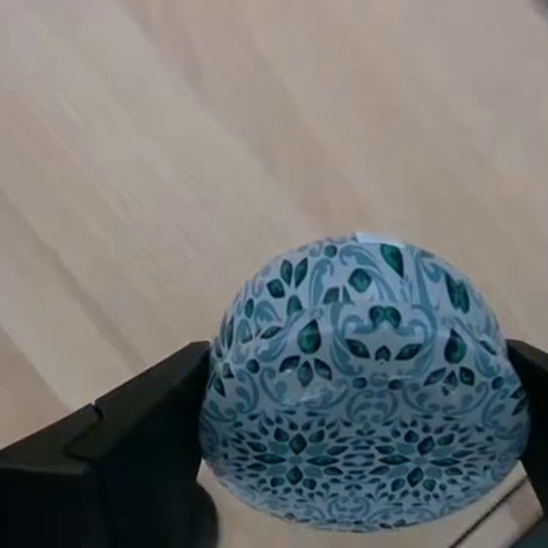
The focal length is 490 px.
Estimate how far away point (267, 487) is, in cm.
9.2
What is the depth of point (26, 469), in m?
0.051
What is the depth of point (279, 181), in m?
0.175
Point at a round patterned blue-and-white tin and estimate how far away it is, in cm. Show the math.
Location: (364, 416)
Opposite edges: (212, 359), (527, 411)
Size in the image = sqrt((527 - 212)^2 + (411 - 359)^2) = 319 px
True size ≈ 5.7 cm
Distance = focal length * true size / size in the image = 490 * 5.7 / 319 = 8.8 cm
